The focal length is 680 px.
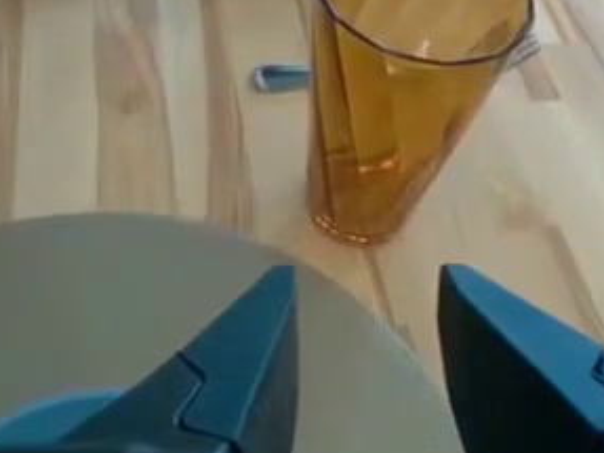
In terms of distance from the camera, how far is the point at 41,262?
1.175ft

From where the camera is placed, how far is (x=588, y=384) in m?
0.069

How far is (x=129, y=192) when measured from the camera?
38.6cm

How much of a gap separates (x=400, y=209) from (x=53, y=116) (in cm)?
21.3

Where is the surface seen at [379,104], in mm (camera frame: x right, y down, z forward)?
(32, -50, 275)

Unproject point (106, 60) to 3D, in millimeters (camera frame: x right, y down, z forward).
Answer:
(-125, -107, 436)

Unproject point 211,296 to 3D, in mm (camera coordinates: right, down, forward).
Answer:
(-46, 35, 358)

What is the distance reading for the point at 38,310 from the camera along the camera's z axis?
344mm

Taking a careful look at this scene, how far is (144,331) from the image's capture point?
344 mm

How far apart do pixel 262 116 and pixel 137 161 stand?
0.081 metres

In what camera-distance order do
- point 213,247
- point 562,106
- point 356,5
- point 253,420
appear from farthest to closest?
point 562,106, point 213,247, point 356,5, point 253,420

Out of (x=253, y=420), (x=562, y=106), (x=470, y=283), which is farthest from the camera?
(x=562, y=106)

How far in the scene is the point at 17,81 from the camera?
42.0 cm

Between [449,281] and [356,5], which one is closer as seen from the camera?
[449,281]

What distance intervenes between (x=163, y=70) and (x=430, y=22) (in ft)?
0.632

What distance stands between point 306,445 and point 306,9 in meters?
0.301

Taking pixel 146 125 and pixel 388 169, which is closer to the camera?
pixel 388 169

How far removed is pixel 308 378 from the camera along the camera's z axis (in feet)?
1.118

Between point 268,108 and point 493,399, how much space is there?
1.181ft

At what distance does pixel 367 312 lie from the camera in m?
0.363

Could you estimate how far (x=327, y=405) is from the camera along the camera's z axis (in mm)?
335

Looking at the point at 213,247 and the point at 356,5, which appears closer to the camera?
the point at 356,5

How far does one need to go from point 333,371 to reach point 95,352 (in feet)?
0.379
